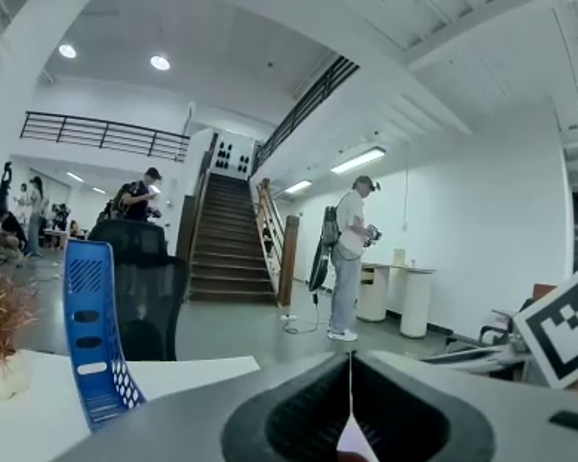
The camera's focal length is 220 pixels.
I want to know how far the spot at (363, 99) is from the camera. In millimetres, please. Estimated at 2109 millimetres.
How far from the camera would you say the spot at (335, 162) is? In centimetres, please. I'd estimate 397.7 centimetres.
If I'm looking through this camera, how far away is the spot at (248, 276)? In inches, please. I'd estimate 135.6 inches.
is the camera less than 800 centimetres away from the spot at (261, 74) Yep
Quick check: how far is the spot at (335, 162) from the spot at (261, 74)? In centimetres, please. It comes to 421.1 centimetres.
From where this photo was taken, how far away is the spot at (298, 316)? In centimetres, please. About 261.7 centimetres.
